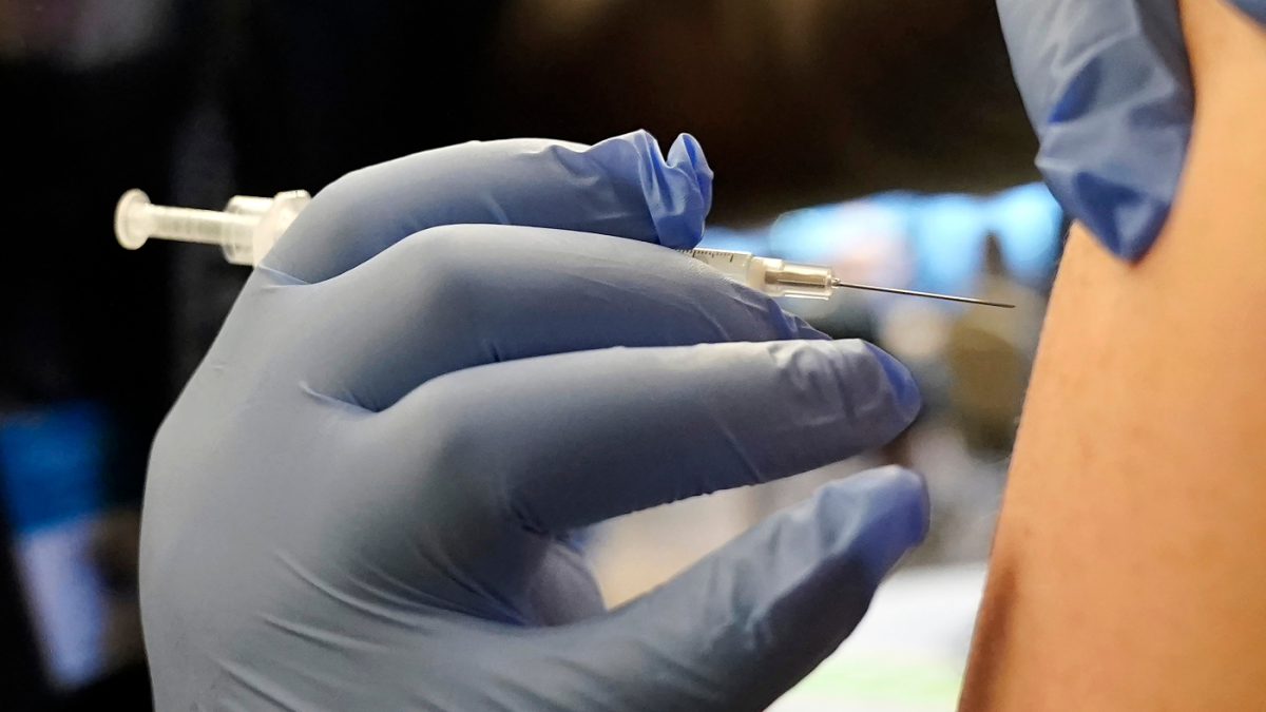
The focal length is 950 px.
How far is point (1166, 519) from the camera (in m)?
0.082
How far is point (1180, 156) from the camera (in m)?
0.084
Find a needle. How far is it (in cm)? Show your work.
Location: (919, 294)
Edge pixels: (830, 283), (1014, 307)
Size in the image = sqrt((1014 - 830)^2 + (307 - 283)^2) = 186 px
Physical size: about 2.3 cm
Depth = focal length * physical size / size in the image = 950 * 2.3 / 186 = 11.7 cm
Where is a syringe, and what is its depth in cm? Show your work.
Location: (272, 222)
Edge pixels: (114, 215), (1013, 304)
Size in the image = sqrt((1013 - 114)^2 + (304 - 215)^2) = 903 px
Physical size: about 13.7 cm
Depth = focal length * physical size / size in the image = 950 * 13.7 / 903 = 14.4 cm
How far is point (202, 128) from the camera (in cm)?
19.3
